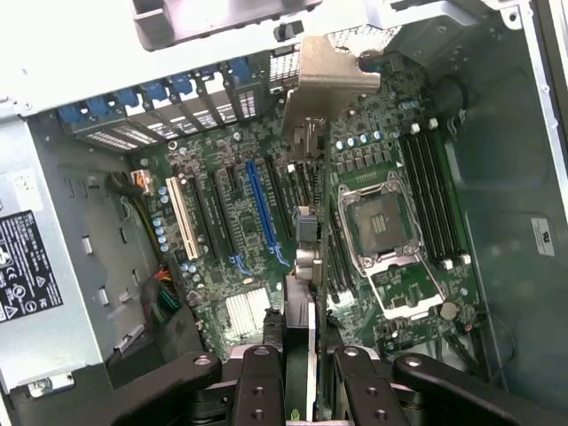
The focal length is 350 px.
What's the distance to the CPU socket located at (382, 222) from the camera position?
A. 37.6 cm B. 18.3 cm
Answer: A
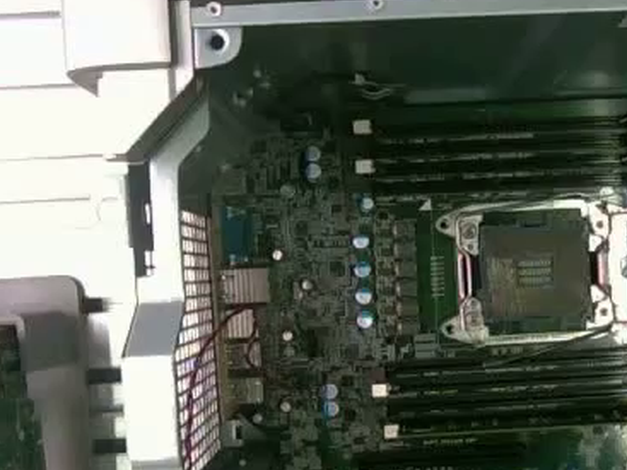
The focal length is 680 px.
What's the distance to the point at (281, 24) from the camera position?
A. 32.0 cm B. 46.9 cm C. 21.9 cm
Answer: C
